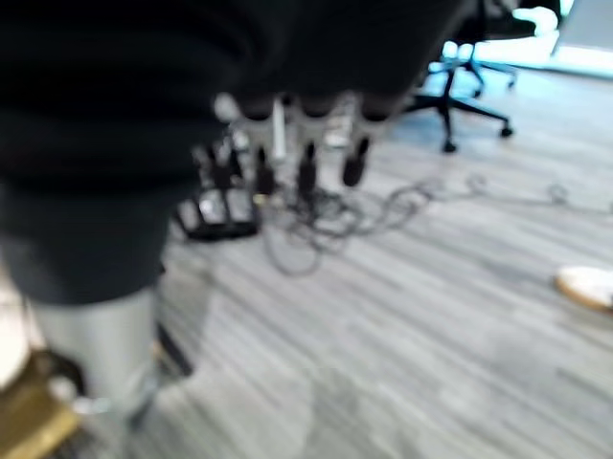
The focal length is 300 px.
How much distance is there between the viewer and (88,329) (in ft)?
0.620

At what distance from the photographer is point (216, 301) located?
2.603 feet

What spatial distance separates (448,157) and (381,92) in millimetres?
1525

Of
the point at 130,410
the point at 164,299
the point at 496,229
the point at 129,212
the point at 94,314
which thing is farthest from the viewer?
the point at 496,229

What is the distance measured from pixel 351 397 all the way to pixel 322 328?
165 mm

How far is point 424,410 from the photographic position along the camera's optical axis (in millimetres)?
559

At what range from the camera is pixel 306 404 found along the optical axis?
577 millimetres

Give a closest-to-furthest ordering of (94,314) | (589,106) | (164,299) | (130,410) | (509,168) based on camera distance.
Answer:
(94,314) < (130,410) < (164,299) < (509,168) < (589,106)

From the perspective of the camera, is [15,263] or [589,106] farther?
[589,106]

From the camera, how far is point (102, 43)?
0.081 meters

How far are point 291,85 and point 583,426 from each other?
751mm

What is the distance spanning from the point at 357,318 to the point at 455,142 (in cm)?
133.0

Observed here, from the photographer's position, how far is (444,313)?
0.732 meters

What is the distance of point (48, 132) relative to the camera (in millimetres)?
92

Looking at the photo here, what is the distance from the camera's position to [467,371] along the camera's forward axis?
2.017 feet

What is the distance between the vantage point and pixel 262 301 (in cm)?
78.5

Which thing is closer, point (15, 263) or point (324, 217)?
point (15, 263)

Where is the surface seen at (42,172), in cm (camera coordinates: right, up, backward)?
(-8.5, 2.4, -10.4)

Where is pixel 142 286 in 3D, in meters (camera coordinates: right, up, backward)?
(-0.080, -0.023, -0.162)

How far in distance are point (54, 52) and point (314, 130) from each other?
0.126 m

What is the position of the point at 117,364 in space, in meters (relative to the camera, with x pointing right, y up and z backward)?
(-0.123, -0.085, -0.214)

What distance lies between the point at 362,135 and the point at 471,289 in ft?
2.535
